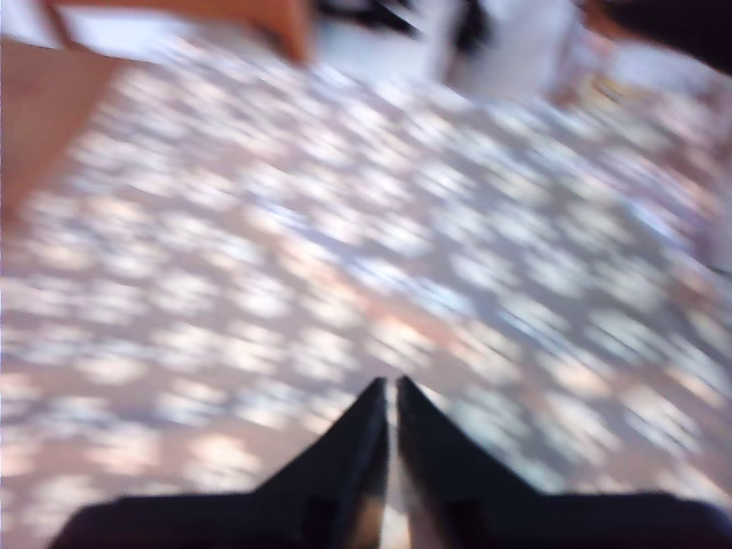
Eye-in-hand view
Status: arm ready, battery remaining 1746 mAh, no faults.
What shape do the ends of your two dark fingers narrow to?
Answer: Pointed tips
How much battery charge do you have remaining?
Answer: 1746 mAh
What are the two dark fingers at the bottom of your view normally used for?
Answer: Gripping and holding objects
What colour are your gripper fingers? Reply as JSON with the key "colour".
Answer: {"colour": "black"}
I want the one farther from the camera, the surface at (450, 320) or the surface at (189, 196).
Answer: the surface at (189, 196)
